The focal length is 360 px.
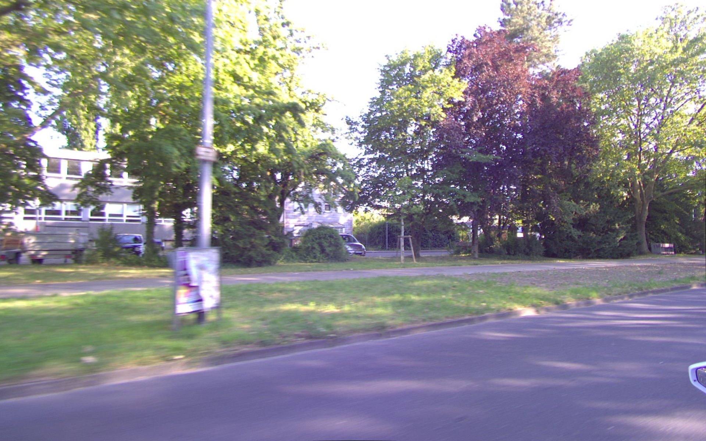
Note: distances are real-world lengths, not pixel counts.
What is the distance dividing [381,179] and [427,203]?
4.87m

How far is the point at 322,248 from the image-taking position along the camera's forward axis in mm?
19536

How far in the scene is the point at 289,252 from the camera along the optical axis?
18.9 metres

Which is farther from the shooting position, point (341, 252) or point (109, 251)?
point (341, 252)

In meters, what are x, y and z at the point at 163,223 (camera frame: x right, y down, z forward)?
(-17.78, 0.06, 33.46)

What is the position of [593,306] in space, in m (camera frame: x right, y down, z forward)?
(5.27, 1.78, 8.04)

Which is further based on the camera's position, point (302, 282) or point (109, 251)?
point (109, 251)

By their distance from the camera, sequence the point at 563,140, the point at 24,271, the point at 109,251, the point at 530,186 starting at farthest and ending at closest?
the point at 530,186
the point at 563,140
the point at 109,251
the point at 24,271

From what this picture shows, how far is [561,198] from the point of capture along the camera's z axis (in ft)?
91.3

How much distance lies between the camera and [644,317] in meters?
6.88

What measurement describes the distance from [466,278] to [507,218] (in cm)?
1869

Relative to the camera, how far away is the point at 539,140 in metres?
18.6

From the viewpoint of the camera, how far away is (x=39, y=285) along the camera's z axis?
25.9 feet

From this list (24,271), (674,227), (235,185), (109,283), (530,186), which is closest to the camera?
(109,283)

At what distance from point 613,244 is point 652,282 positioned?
1935 cm

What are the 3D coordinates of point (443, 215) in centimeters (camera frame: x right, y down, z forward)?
(556, -46, 2287)

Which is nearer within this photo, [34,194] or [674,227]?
[34,194]

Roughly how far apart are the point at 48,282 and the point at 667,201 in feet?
156

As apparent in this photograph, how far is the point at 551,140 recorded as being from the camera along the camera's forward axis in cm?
1927

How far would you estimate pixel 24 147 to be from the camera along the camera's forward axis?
13.5 metres

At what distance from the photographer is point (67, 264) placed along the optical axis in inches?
505

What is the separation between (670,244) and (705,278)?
2870 centimetres

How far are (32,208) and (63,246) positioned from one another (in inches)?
741
